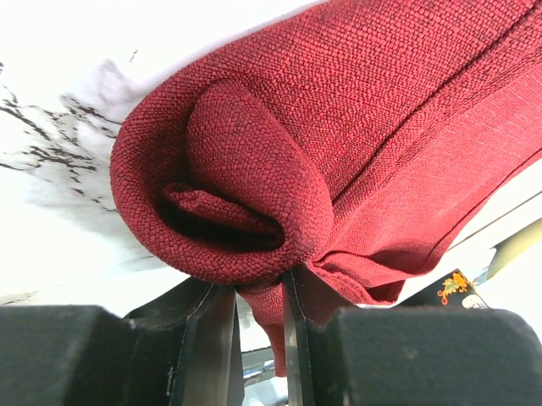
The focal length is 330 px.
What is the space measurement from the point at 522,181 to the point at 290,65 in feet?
0.804

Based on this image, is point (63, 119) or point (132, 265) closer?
point (63, 119)

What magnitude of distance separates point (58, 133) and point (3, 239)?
41 millimetres

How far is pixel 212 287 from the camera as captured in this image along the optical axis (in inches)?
3.64

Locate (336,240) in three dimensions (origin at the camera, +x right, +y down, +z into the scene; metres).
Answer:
(0.031, 0.016, 0.163)

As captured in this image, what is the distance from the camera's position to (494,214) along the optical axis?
0.936 feet

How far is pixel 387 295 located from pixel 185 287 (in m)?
0.205

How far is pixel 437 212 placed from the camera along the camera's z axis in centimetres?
19.9

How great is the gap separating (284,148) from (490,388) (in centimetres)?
7.0

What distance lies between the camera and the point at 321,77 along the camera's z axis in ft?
0.305

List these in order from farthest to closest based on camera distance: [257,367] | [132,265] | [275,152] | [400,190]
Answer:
[257,367]
[400,190]
[132,265]
[275,152]

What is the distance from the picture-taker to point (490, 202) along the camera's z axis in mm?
257

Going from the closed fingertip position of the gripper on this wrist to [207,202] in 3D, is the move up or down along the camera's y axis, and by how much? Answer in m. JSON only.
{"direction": "up", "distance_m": 0.020}

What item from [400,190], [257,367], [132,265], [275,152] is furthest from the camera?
[257,367]

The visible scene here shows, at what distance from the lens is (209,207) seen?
97 millimetres

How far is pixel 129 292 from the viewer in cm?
14.4

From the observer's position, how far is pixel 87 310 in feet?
0.111

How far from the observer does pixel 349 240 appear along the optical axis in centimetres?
17.2

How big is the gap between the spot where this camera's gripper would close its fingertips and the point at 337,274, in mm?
59

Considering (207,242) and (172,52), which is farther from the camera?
(207,242)

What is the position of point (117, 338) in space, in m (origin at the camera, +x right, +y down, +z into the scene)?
(-0.018, 0.015, 0.038)

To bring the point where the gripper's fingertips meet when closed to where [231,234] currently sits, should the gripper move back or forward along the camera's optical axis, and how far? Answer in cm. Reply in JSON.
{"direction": "back", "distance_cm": 4.2}

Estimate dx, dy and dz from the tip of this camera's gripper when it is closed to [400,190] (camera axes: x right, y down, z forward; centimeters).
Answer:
(6.7, -2.6, 0.7)

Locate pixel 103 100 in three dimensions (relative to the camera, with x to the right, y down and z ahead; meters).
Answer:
(-0.039, -0.025, 0.075)

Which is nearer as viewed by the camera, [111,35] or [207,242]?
[111,35]

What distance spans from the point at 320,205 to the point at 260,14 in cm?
5.1

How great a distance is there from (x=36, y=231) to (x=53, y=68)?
0.053 m
